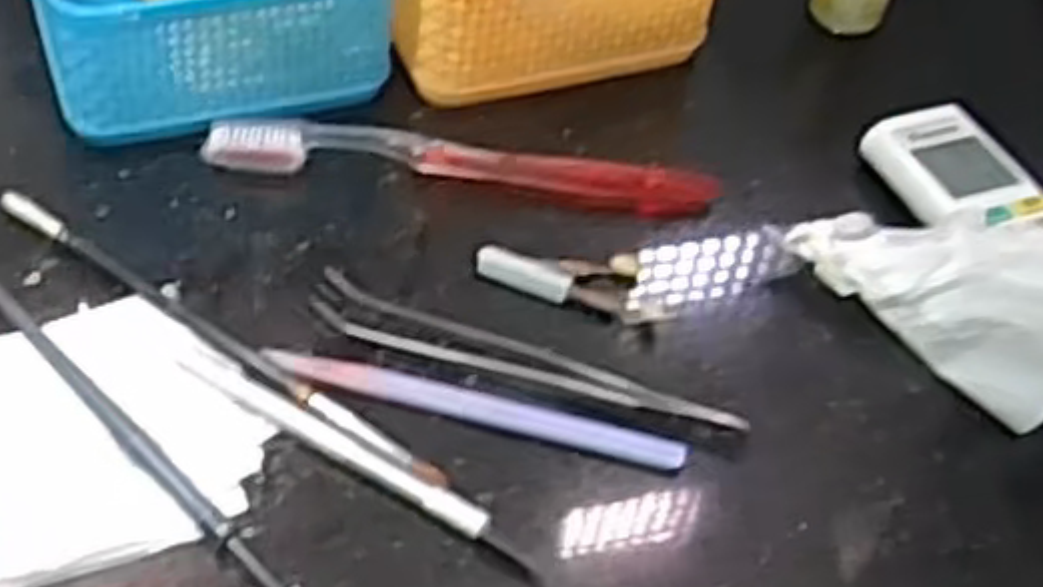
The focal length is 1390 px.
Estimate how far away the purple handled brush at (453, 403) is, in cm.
45.0
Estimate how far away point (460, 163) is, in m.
0.51
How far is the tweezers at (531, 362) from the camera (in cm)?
46.2
